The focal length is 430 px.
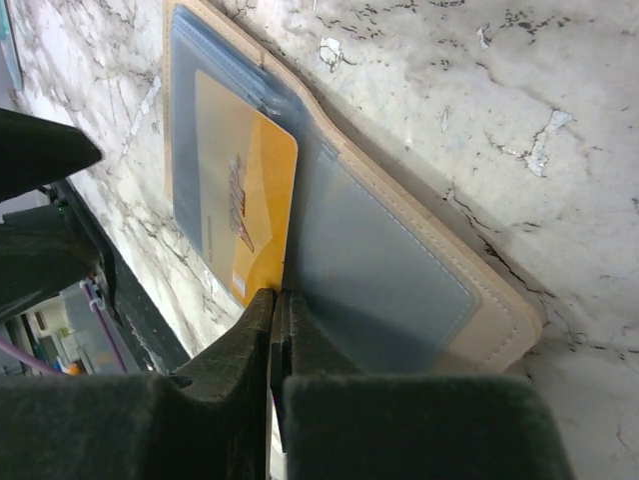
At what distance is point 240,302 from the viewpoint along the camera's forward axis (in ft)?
0.572

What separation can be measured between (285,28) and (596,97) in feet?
0.273

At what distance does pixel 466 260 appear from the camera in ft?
0.310

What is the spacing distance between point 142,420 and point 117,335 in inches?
19.41

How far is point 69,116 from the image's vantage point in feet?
1.160

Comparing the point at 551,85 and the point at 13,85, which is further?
the point at 13,85

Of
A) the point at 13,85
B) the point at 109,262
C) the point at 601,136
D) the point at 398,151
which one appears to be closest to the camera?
the point at 601,136

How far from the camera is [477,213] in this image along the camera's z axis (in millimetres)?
94

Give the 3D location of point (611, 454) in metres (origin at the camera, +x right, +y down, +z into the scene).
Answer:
(0.057, 0.042, 0.086)

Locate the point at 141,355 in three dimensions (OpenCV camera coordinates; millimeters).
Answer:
(-168, 109, 399)

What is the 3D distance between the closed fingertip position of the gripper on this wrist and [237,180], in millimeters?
43

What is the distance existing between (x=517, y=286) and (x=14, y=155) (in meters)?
0.143

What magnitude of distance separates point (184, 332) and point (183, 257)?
6.6cm

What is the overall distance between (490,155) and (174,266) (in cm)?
20.9

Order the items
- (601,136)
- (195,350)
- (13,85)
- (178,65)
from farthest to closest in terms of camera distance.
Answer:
(13,85) > (195,350) > (178,65) > (601,136)

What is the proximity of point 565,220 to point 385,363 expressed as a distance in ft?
0.208

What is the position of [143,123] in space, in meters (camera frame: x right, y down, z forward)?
(-0.095, -0.063, 0.229)

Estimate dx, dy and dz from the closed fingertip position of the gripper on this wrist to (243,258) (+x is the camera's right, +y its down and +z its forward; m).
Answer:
(-0.015, -0.012, 0.014)

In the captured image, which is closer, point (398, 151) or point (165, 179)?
point (398, 151)

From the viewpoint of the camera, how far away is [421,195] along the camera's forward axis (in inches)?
4.06

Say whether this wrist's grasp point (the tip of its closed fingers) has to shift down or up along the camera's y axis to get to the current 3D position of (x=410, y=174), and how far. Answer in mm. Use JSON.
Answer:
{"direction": "up", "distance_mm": 35}

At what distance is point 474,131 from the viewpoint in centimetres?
8.9

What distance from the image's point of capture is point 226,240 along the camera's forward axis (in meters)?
0.170

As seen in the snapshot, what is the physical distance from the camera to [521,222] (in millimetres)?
87

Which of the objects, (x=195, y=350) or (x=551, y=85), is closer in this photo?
(x=551, y=85)

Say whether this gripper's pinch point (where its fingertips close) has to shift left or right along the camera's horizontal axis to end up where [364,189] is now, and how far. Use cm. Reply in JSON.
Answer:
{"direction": "right", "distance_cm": 2.5}

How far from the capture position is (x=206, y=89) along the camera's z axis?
0.505ft
